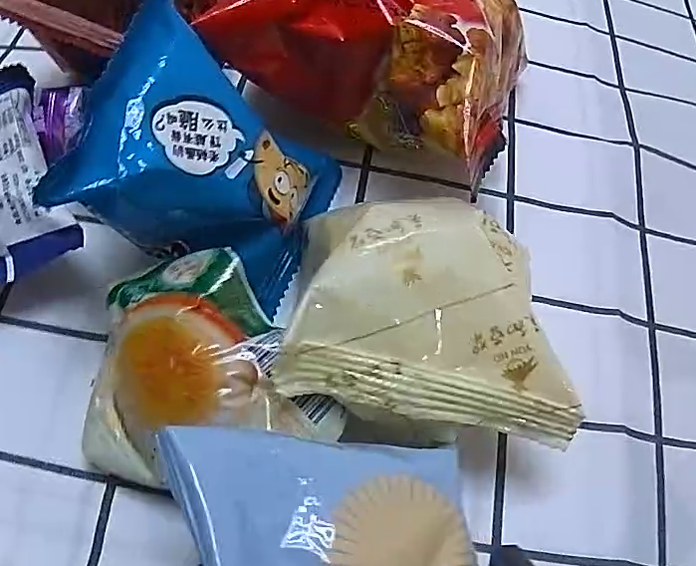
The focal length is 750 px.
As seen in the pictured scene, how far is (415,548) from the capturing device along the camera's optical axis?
0.132 meters

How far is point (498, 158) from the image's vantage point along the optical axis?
251mm

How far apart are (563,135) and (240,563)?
0.201m

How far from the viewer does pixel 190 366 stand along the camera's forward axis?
6.10 inches

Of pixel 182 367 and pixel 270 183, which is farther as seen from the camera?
pixel 270 183

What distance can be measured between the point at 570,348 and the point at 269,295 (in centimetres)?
9.0

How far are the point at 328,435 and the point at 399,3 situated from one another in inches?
4.54

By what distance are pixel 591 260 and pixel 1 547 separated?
7.52 inches

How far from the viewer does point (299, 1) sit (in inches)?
7.71

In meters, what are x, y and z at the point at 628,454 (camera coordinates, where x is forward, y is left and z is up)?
(0.192, -0.078, -0.046)

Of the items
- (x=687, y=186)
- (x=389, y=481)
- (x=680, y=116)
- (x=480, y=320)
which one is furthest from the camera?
(x=680, y=116)

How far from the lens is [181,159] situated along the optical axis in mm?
166

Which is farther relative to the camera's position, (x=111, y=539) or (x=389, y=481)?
(x=111, y=539)

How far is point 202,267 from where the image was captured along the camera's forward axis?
0.169 m

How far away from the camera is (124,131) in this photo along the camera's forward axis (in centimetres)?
16.2

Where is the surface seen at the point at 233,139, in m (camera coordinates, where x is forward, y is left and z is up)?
(0.174, 0.027, 0.035)

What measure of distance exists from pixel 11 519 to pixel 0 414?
30mm

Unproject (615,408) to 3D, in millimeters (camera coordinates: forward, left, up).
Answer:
(200, -76, -34)

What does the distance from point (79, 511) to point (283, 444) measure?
0.068 m

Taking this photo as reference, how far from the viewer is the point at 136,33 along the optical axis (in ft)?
0.557

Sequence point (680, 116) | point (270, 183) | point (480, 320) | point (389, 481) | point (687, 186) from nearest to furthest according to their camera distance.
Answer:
point (389, 481) → point (480, 320) → point (270, 183) → point (687, 186) → point (680, 116)

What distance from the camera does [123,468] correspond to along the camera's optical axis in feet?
0.548

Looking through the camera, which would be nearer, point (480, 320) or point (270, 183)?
point (480, 320)
